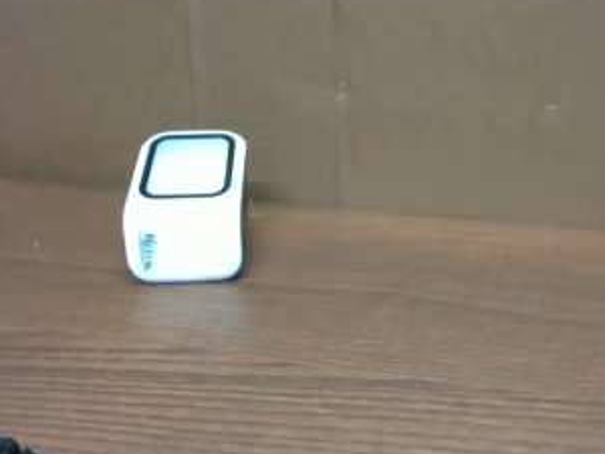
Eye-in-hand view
Q: Estimate the true distance between the spot at x=3, y=356 and the spot at x=432, y=75.
A: Close to 40.2 centimetres.
Q: Work out how far the spot at x=541, y=325 is from the camera's viewpoint.
A: Close to 44.8 centimetres.
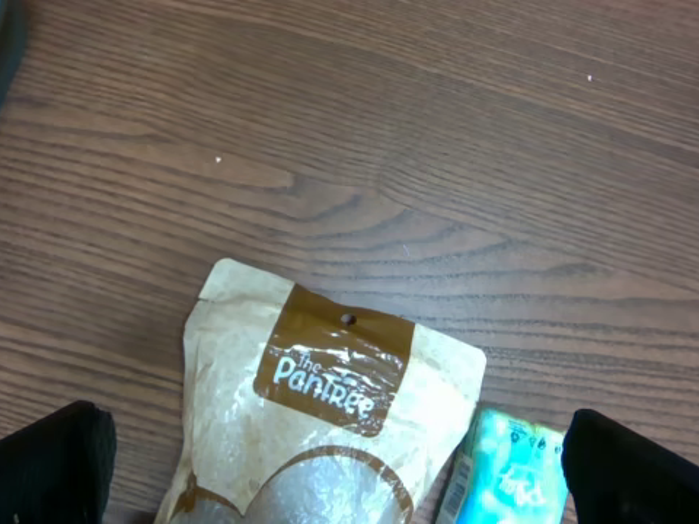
Q: Estimate the true distance between the spot at x=222, y=255 and the spot at x=67, y=344.
A: Close to 9.2 centimetres.
Q: Work out how far the spot at x=67, y=344 is from the camera's viewpoint.
A: Close to 24.1 centimetres.
